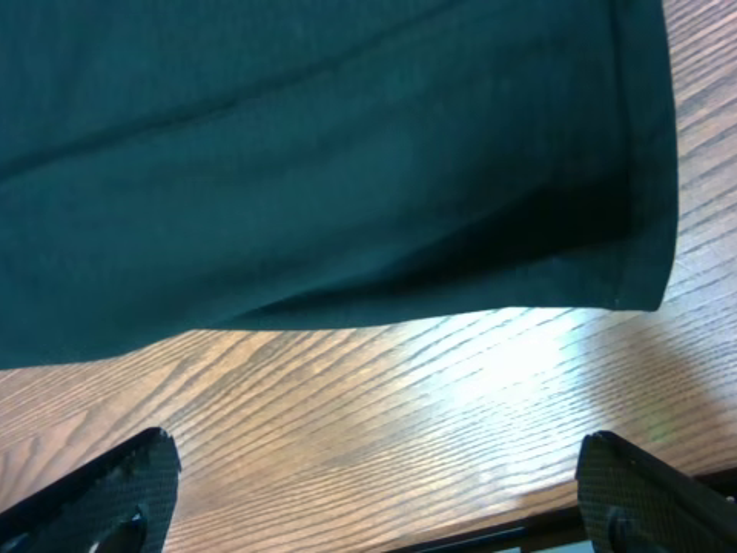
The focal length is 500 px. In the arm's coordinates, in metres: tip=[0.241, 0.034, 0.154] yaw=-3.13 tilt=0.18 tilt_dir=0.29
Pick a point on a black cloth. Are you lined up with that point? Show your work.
Black cloth: at (221, 163)
Going straight down, the gripper lands at: (438, 192)
Offset right in the picture ≈ -0.111 m
Offset up in the picture ≈ 0.007 m
Picture right, in the arm's axes = (cos(yaw), sin(yaw)) = (cos(-3.13), sin(-3.13)) = (-1.000, -0.012)
Picture up, in the arm's axes = (-sin(yaw), cos(yaw)) = (0.012, -1.000)
Move = offset right · picture right + offset up · picture up = -0.111 · (-1.000, -0.012) + 0.007 · (0.012, -1.000) = (0.111, -0.006) m
New position = tip + move = (0.241, 0.034) + (0.111, -0.006) = (0.352, 0.028) m
Distance to move = √(0.111² + (-0.006)²) = 0.111 m
Lined up (within 0.02 m)? 0.111 ≥ 0.02, so no
